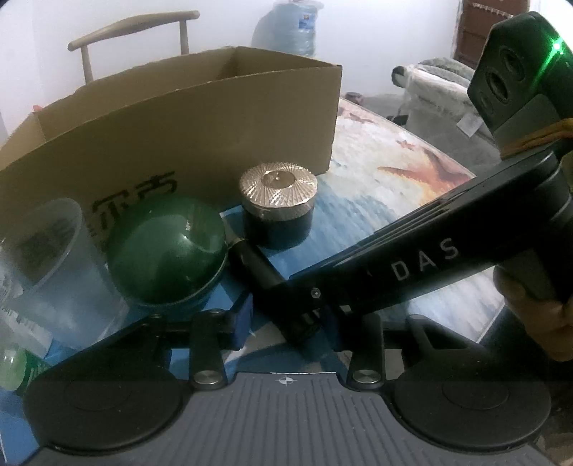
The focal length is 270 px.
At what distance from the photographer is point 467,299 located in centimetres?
18.7

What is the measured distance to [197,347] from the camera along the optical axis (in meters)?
0.08

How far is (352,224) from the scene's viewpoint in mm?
240

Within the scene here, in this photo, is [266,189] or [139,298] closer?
[139,298]

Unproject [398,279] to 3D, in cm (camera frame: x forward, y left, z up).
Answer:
(7.9, -3.3, -1.2)

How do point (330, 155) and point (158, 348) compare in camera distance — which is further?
point (330, 155)

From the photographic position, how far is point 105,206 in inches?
6.42

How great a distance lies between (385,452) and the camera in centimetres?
3.8

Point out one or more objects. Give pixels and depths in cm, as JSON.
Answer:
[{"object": "green jar", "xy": [166, 251], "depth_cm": 13.5}, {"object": "dark jar", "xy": [277, 204], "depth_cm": 18.1}]

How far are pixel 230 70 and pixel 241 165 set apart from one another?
0.23m

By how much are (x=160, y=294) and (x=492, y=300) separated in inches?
9.91

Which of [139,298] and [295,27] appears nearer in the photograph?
[139,298]

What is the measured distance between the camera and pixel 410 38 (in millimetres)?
1752

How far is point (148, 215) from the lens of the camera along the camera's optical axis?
142mm

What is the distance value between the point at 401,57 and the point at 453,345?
2648 millimetres

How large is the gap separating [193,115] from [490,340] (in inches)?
10.83

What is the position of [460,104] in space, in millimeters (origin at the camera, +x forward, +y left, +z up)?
(509, -416, 338)

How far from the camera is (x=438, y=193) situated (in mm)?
282
